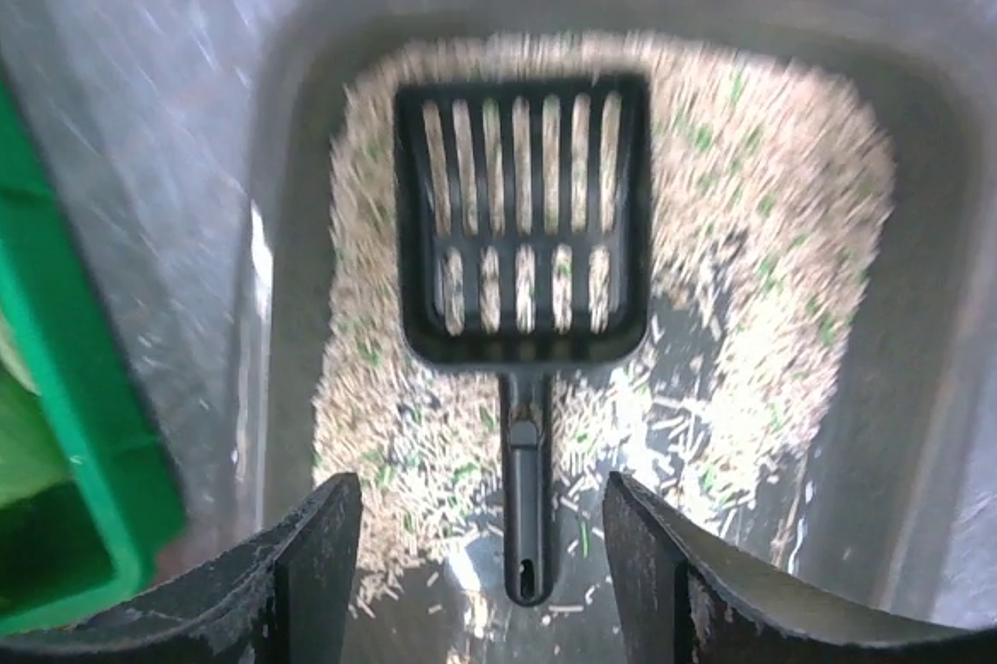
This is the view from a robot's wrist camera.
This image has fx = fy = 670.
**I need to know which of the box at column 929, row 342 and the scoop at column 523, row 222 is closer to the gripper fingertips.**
The scoop

